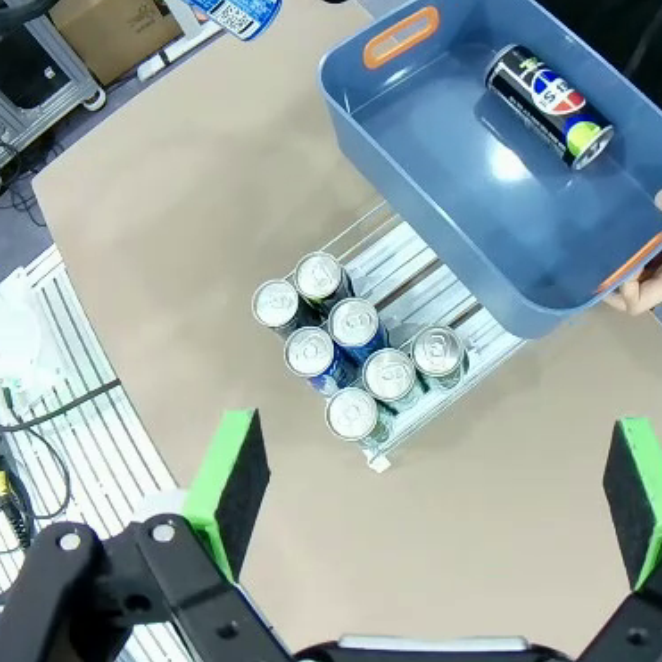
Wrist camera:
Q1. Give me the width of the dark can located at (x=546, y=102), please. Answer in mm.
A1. 49 mm

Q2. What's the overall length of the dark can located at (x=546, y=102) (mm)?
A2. 122 mm

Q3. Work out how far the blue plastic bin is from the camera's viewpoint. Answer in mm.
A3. 530 mm

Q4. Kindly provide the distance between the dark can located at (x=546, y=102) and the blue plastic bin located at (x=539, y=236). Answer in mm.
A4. 112 mm

